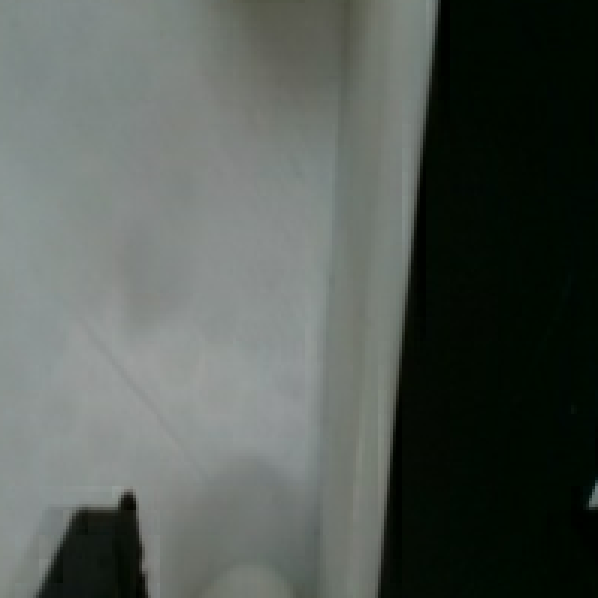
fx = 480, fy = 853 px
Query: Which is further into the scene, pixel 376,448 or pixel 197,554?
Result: pixel 197,554
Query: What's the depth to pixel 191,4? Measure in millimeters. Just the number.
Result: 90
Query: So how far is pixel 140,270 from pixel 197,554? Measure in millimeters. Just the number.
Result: 44
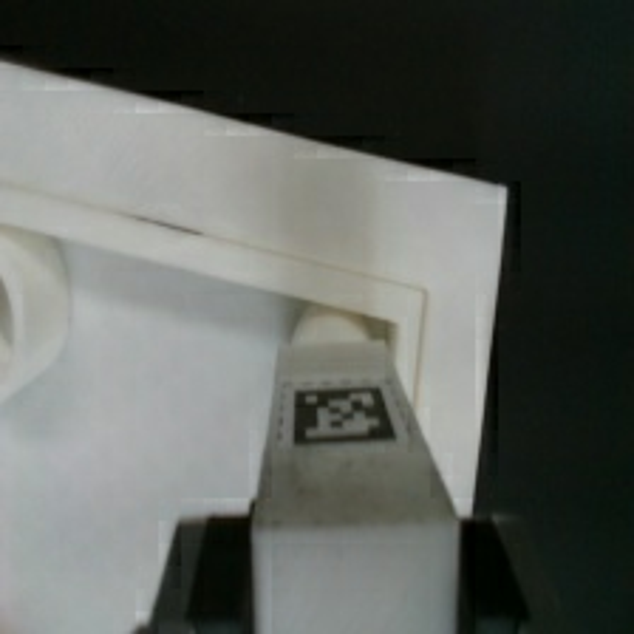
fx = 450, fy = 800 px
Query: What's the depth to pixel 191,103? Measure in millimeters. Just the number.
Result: 161
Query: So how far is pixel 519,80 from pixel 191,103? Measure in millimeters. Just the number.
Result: 116
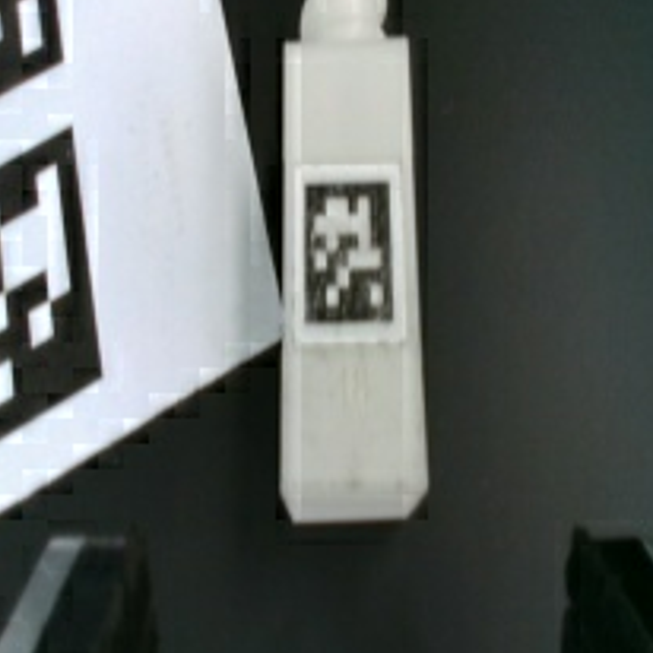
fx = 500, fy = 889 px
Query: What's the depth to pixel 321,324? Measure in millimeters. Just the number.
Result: 108
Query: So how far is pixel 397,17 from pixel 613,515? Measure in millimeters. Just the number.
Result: 100
